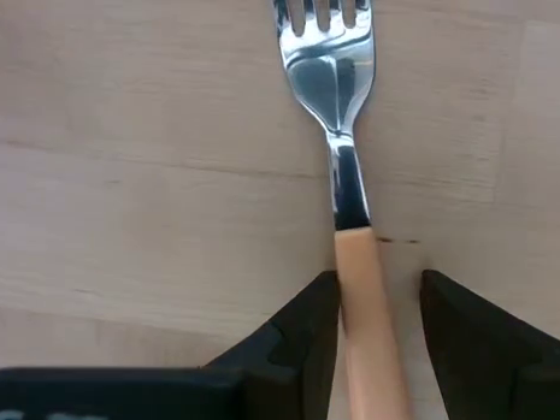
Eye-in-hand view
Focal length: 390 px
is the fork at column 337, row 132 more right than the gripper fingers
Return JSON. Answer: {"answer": false}
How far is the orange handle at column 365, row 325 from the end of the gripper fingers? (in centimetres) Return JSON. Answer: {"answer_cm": 1.6}
